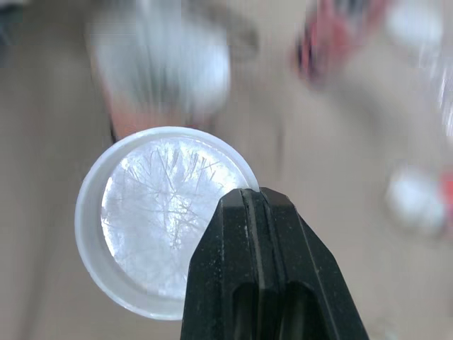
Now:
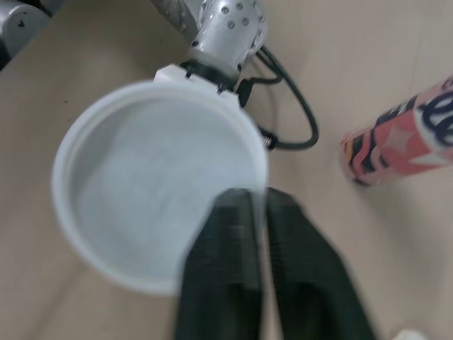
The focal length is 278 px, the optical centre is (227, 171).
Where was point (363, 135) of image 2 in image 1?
[300, 49]
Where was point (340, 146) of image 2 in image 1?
[288, 68]
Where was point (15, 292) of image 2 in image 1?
hidden
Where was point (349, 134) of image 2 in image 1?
[291, 56]
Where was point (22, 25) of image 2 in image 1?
out of view
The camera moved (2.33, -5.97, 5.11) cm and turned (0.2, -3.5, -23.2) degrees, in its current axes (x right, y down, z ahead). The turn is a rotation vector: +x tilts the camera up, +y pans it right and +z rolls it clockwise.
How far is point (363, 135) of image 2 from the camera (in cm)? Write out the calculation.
Same point in image 1: (300, 49)
Lens distortion: small
With the camera's turn undone = (300, 49) rotated by (-0.2, 3.5, 23.2) degrees = (361, 90)
Disparity in y = 90 − 135 = -45 px
Pixels from centre = 90 − 171 = -81 px
Depth = (focal length × move down − pixels from centre × move ahead) / disparity = (278 × (-5.97) − (-81) × 5.11) / (-45) = (-1659.66 − (-413.91)) / (-45) = -1245.75 / (-45) = 27.7 cm
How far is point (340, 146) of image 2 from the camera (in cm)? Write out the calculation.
Same point in image 1: (288, 68)
Lens distortion: small
With the camera's turn undone = (288, 68) rotated by (-0.2, 3.5, 23.2) degrees = (342, 103)
Disparity in y = 103 − 146 = -43 px
Pixels from centre = 103 − 171 = -68 px
Depth = (focal length × move down − pixels from centre × move ahead) / disparity = (278 × (-5.97) − (-68) × 5.11) / (-43) = (-1659.66 − (-347.48)) / (-43) = -1312.18 / (-43) = 30.5 cm
